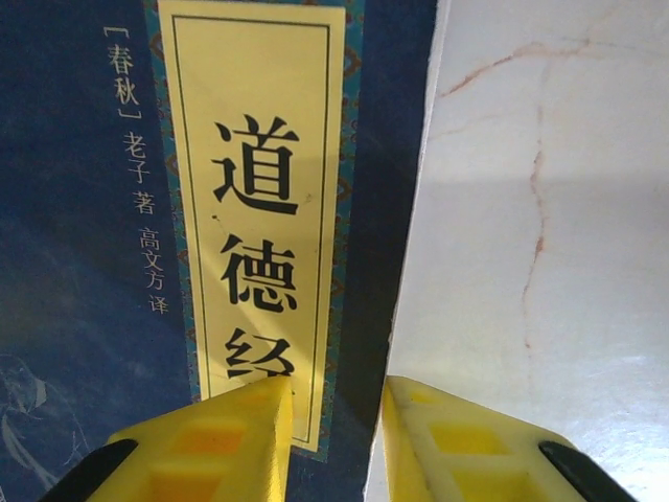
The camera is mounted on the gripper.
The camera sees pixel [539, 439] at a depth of 2.5in.
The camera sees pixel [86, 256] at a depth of 3.5in.
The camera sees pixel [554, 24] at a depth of 2.5in.
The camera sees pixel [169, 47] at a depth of 2.7in.
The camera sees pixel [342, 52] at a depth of 2.5in.
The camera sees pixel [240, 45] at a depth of 2.6in.
